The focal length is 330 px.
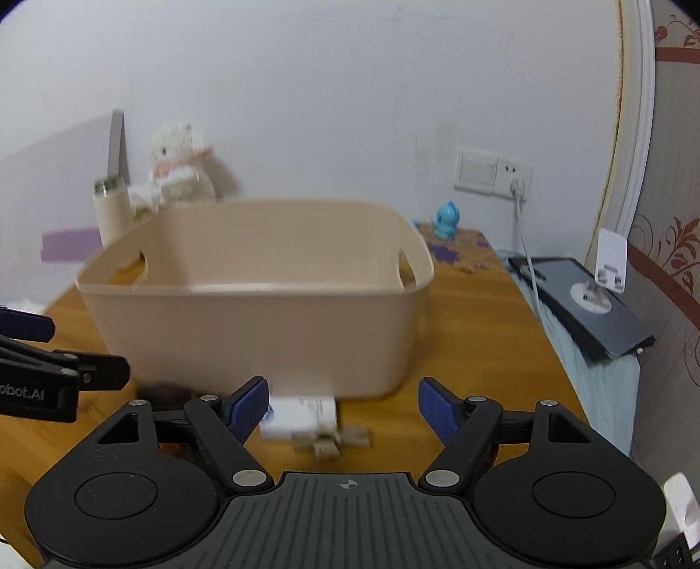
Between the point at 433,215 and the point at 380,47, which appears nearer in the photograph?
the point at 380,47

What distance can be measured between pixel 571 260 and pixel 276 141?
705 millimetres

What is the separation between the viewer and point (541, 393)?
279mm

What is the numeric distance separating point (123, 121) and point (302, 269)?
65.4 cm

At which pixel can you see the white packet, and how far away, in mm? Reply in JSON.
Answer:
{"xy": [300, 416], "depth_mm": 235}

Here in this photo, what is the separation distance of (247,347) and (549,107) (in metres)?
0.704

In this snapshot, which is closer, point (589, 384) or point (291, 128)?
point (589, 384)

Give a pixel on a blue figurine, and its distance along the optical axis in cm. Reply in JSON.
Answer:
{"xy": [446, 219], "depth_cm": 57.3}

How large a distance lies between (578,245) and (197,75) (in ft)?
3.121

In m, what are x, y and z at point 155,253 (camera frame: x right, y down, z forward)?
(-0.229, -0.063, 0.332)

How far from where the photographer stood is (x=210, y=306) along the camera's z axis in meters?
0.189

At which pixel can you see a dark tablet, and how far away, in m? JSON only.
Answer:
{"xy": [561, 281], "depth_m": 0.552}

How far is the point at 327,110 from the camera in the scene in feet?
1.801

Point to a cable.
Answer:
(525, 244)

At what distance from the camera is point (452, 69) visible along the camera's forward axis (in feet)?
1.568

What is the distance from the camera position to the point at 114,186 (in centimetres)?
38.2

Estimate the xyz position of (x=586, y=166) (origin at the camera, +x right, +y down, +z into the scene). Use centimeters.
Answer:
(53.0, -31.3, 53.9)

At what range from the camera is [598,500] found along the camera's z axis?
0.040 meters

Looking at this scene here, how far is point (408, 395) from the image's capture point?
10.96 inches

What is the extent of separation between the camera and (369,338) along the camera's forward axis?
0.706 ft

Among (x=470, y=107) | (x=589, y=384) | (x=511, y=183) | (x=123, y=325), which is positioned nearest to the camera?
(x=123, y=325)
